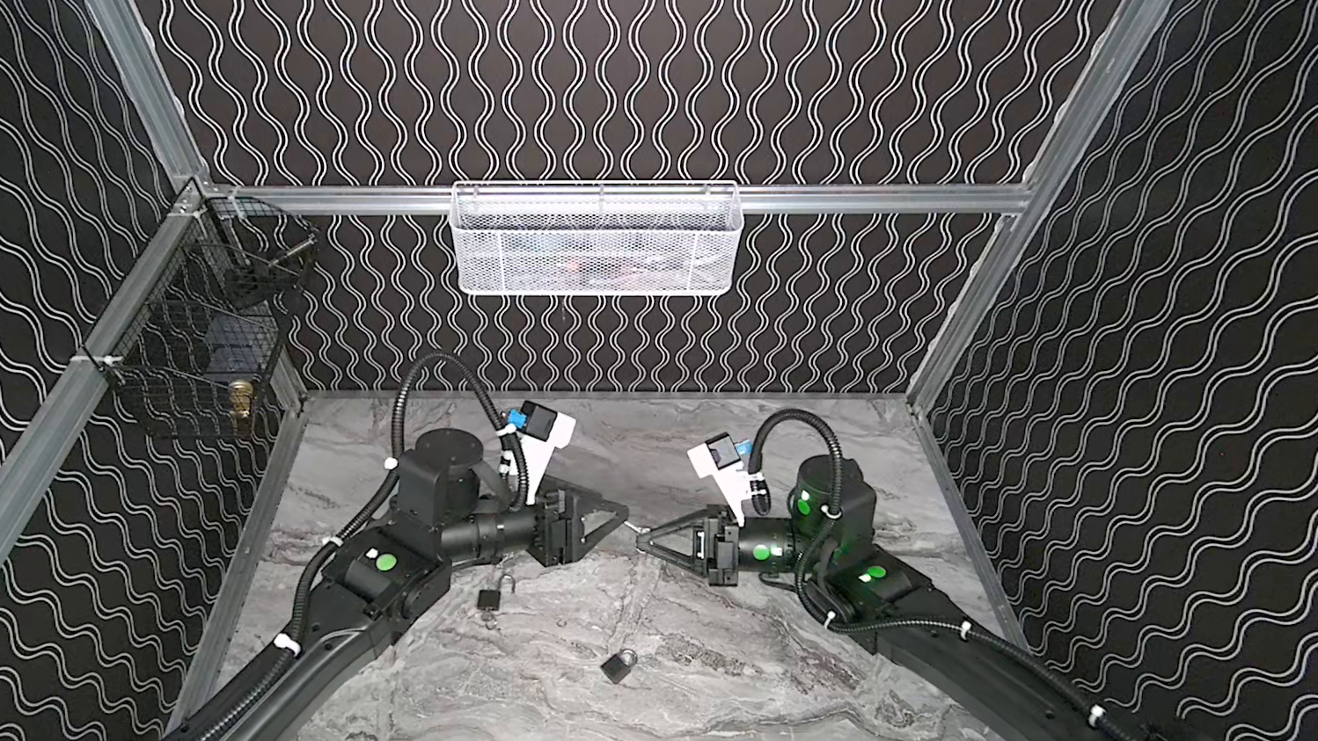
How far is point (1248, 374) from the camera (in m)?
0.632
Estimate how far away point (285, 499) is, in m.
1.075
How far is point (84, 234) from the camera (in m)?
0.732
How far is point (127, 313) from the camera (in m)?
0.767
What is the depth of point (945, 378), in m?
1.185
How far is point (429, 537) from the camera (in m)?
0.543
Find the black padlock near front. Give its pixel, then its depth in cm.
(486, 599), 95.9 cm
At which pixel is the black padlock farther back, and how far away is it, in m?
(617, 667), 0.897 m
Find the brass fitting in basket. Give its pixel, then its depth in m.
(240, 389), 0.825 m
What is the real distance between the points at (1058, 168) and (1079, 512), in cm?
46.8
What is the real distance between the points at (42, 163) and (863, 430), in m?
1.199
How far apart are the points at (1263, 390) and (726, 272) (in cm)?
94.0
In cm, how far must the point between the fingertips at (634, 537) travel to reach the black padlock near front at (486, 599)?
34.7
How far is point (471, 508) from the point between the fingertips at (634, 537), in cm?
20.3
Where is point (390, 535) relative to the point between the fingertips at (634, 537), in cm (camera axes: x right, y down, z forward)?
-22.5, -1.5, -12.4
